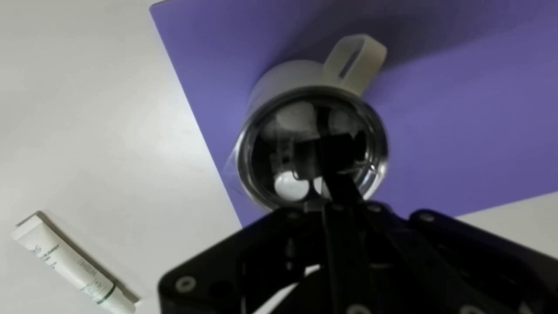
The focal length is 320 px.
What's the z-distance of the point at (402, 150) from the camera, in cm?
Around 28.6 cm.
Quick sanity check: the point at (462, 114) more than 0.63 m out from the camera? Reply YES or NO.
NO.
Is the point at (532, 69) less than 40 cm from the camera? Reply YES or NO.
YES.
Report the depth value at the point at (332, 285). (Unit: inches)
Around 3.1 in.
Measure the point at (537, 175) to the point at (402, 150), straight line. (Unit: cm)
Around 13.7 cm.
